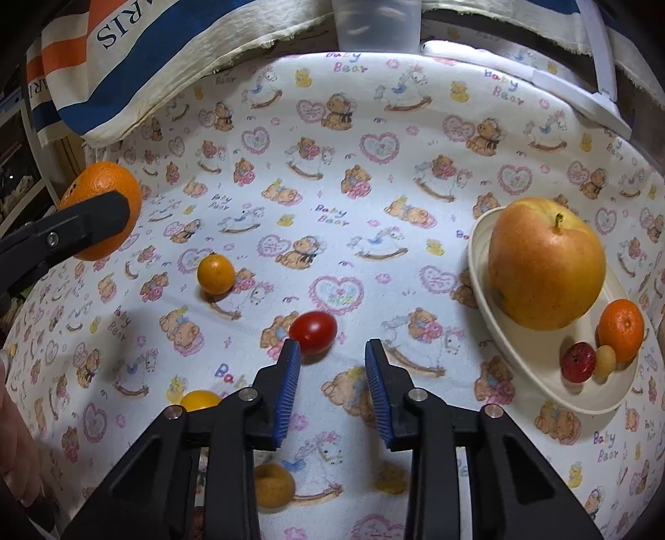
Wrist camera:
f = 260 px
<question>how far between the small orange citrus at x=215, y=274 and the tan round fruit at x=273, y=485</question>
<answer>13 cm.</answer>
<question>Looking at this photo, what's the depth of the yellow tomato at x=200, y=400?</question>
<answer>10 cm.</answer>
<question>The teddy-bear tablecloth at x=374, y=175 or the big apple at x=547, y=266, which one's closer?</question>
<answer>The big apple.</answer>
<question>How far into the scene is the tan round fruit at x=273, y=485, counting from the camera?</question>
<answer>8 cm.</answer>
